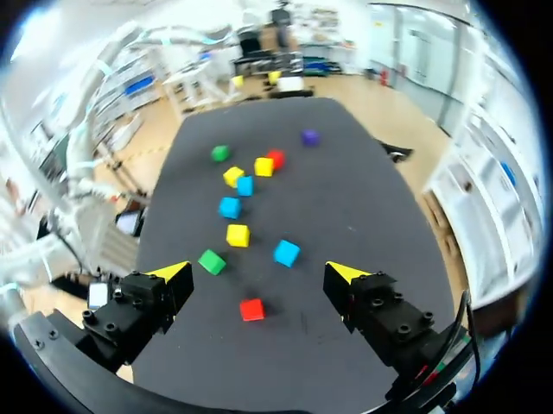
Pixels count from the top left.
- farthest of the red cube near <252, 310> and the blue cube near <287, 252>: the blue cube
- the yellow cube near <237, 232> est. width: 3.9 cm
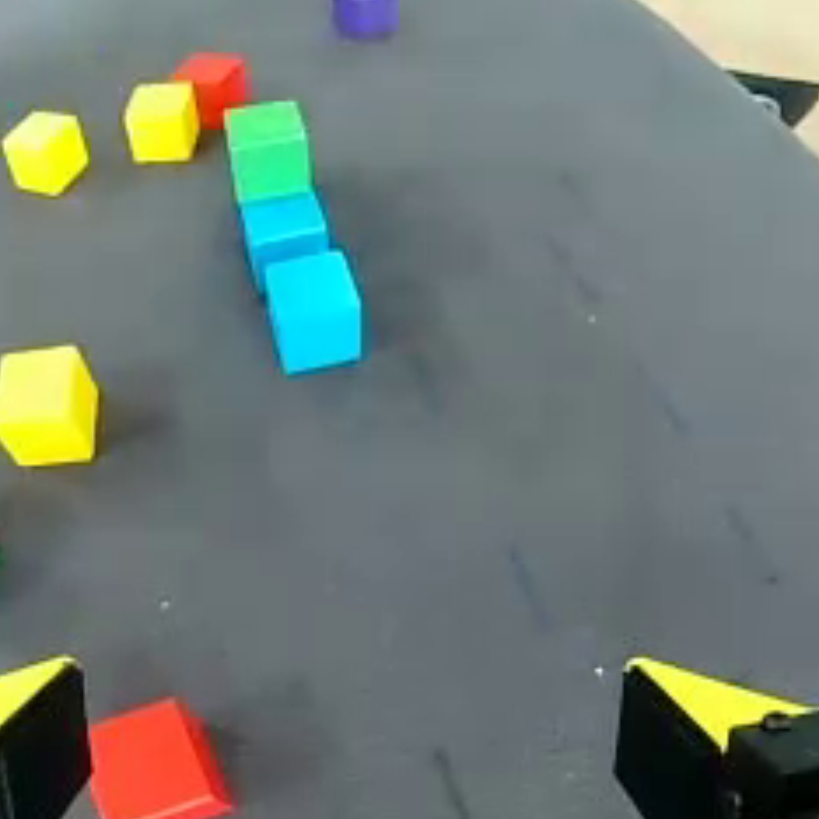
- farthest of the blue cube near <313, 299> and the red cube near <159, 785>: the blue cube
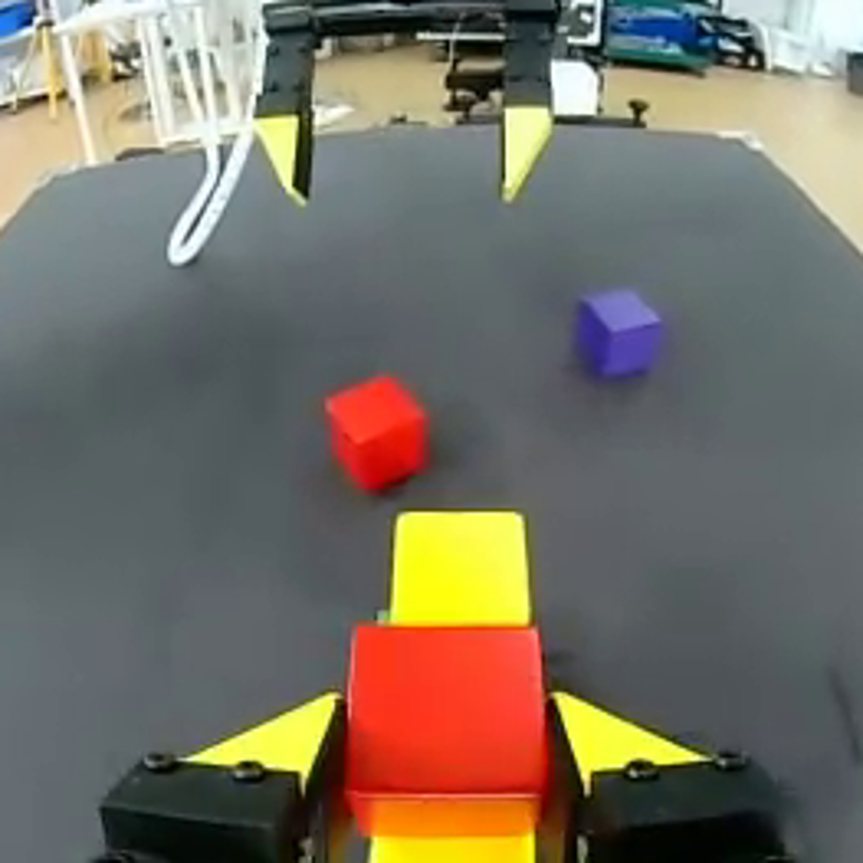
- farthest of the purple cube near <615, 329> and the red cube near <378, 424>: the purple cube
